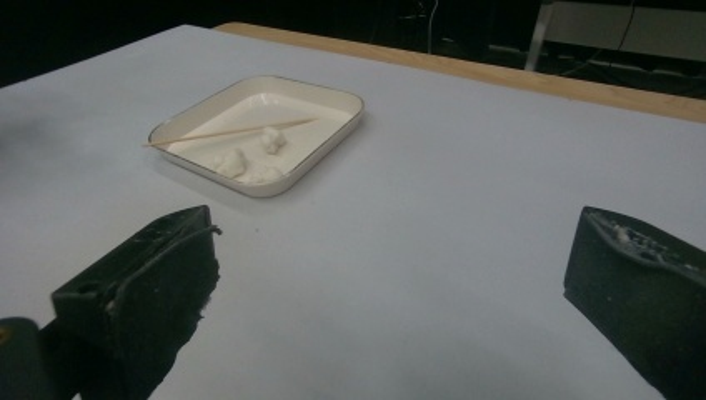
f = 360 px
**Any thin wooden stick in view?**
Yes

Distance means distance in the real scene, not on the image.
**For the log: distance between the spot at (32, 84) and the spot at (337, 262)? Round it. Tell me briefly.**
Around 50 cm.

